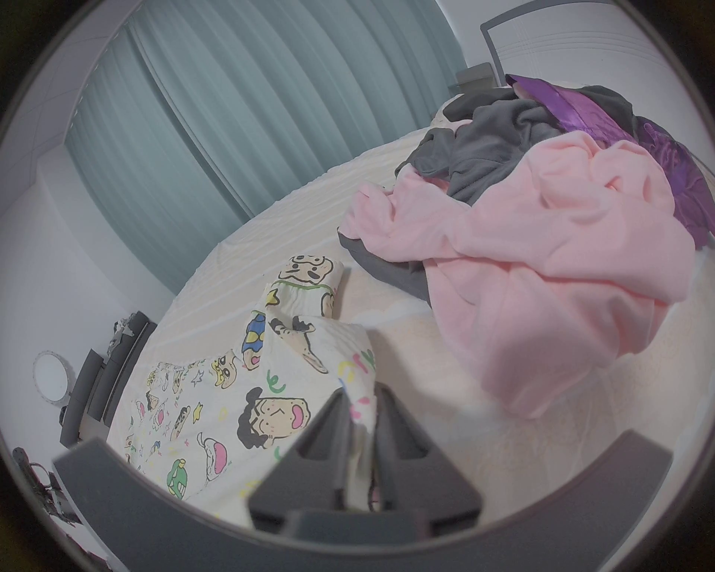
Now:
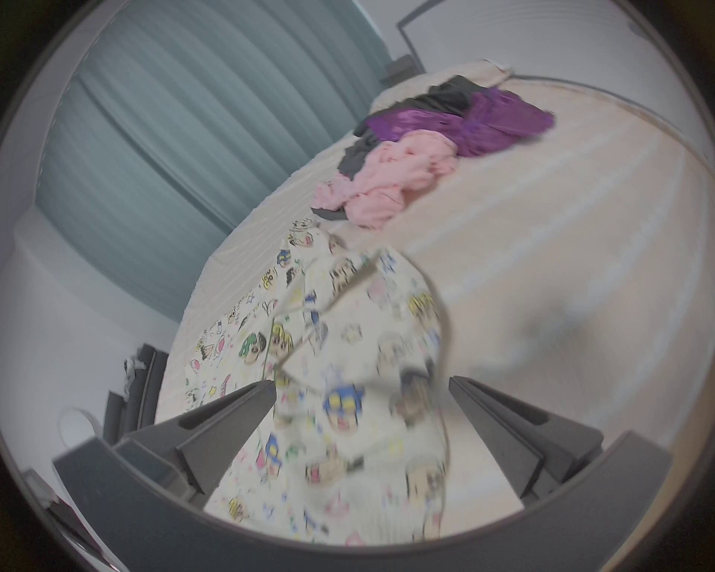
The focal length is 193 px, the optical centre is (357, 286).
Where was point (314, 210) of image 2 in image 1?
[343, 239]
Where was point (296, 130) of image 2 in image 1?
[345, 122]
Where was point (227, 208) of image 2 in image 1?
[249, 195]
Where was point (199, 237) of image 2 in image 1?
[214, 218]
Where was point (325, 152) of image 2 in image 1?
[375, 151]
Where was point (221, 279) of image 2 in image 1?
[204, 287]
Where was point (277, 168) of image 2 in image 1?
[314, 161]
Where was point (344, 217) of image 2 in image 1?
[416, 291]
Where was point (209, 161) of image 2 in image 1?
[241, 137]
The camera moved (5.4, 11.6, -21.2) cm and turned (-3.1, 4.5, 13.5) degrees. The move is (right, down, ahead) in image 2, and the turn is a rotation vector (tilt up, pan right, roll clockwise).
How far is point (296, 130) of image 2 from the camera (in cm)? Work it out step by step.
Match in image 1: (345, 122)
Lens distortion: too large to triangulate
Estimated depth ≈ 103.2 cm
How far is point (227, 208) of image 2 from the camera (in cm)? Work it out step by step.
Match in image 1: (249, 195)
Lens distortion: too large to triangulate
Estimated depth ≈ 125.2 cm
